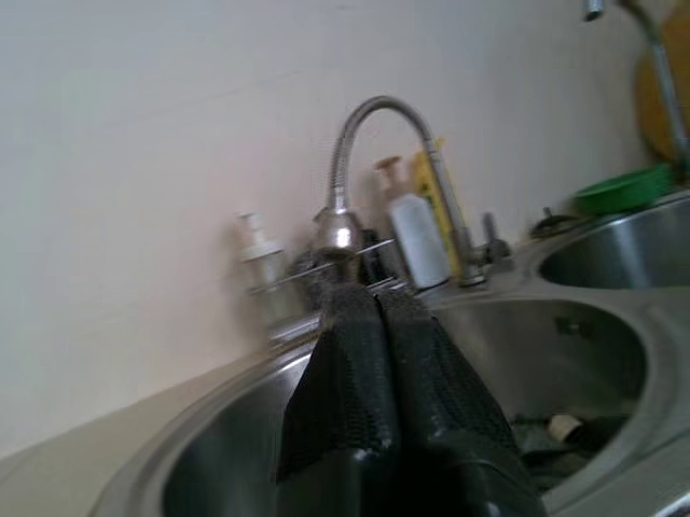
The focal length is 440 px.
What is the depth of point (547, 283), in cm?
47.8
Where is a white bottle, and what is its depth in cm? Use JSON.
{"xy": [411, 214], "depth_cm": 59.9}
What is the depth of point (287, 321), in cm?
56.9
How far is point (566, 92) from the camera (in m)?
0.817
